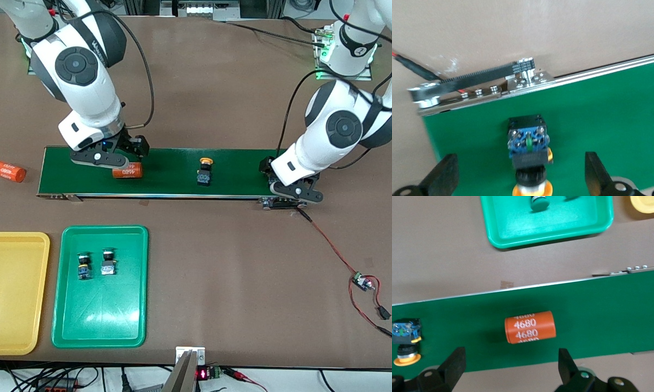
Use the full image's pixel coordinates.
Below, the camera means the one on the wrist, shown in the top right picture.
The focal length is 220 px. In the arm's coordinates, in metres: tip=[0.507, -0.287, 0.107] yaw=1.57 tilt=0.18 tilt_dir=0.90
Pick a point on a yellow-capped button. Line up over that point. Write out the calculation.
Yellow-capped button: pixel (530, 155)
Where the gripper would land: (520, 142)
Gap right in the image: about 0.008 m
Gap up in the image: about -0.010 m
Image right, in the arm's axes = (cos(yaw), sin(yaw)) = (cos(1.57), sin(1.57)) = (0.001, 1.000)
Image up, in the arm's axes = (-sin(yaw), cos(yaw)) = (-1.000, 0.001)
Move = gap right * image right + gap up * image up = 0.008 * (0.001, 1.000) + (-0.010) * (-1.000, 0.001) = (0.010, 0.008) m
Goal = tip + move = (0.507, -0.287) + (0.010, 0.008) = (0.517, -0.279) m
Distance to move = sqrt(0.010^2 + 0.008^2) = 0.013 m
Lined up before the move (within 0.02 m)? 0.013 < 0.02, so yes
